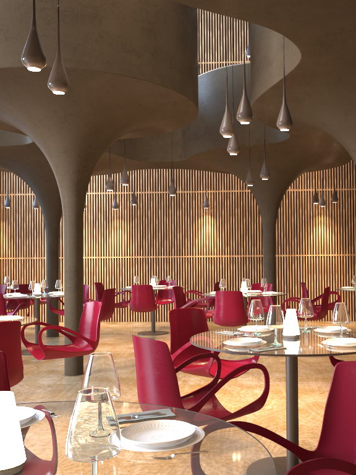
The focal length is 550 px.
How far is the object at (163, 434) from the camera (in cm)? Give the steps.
Endpoints: (120, 436), (195, 430)
Physical size ≈ 26.4 cm
Size in the image = √((195 − 120)² + (436 − 430)²) = 75 px
Depth = focal length × physical size ÷ size in the image = 550 × 26.4 ÷ 75 = 193.6 cm
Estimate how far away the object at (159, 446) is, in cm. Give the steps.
Endpoints: (120, 439), (204, 431)
Physical size ≈ 29.5 cm
Size in the image = √((204 − 120)² + (439 − 431)²) = 84 px
Depth = focal length × physical size ÷ size in the image = 550 × 29.5 ÷ 84 = 193.2 cm
